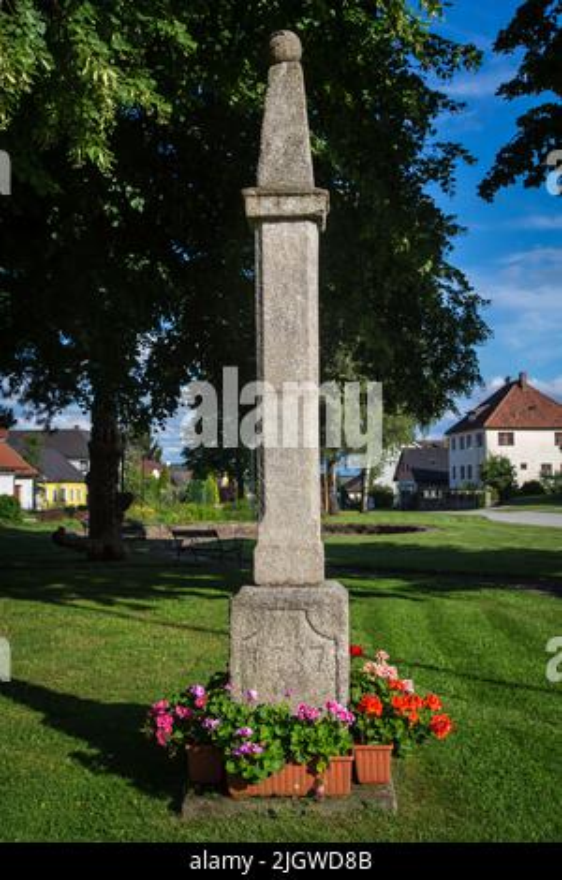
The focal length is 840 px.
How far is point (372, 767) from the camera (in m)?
5.562
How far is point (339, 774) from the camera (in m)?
5.387
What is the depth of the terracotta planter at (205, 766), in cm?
550.4
